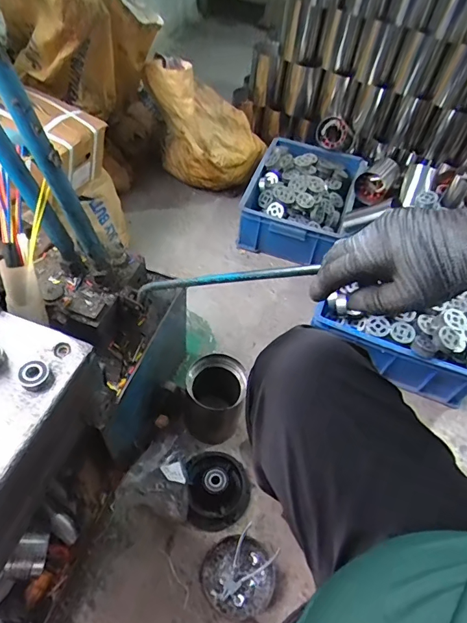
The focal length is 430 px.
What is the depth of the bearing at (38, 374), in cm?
48.1
